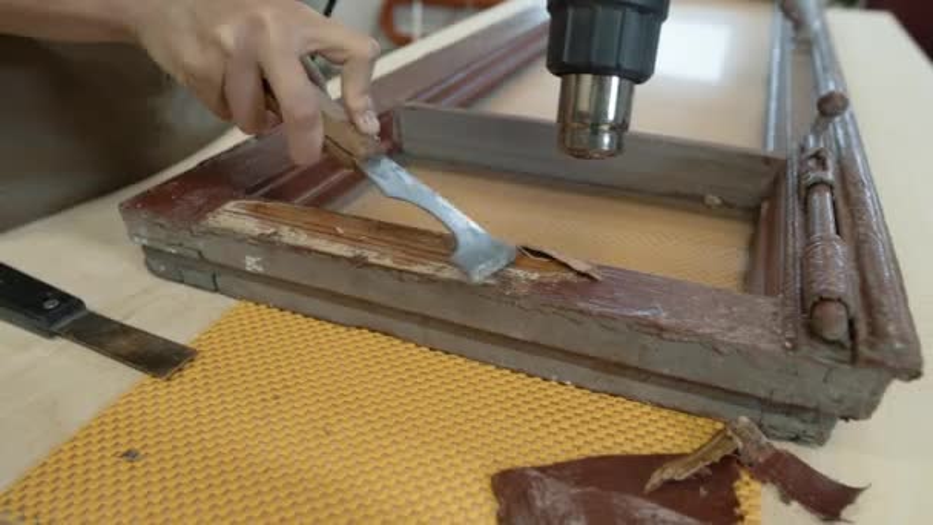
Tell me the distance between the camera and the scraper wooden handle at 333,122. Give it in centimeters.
53.0 centimeters
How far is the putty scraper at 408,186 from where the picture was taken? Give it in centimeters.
51.3 centimeters
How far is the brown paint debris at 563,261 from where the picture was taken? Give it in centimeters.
49.4 centimeters
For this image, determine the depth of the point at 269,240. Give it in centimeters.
52.7 centimeters
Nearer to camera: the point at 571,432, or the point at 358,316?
The point at 571,432
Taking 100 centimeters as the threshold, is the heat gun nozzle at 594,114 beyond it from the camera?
Nope
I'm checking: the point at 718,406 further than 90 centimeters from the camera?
Nope
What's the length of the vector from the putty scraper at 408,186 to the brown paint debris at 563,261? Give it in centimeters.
10.2 centimeters
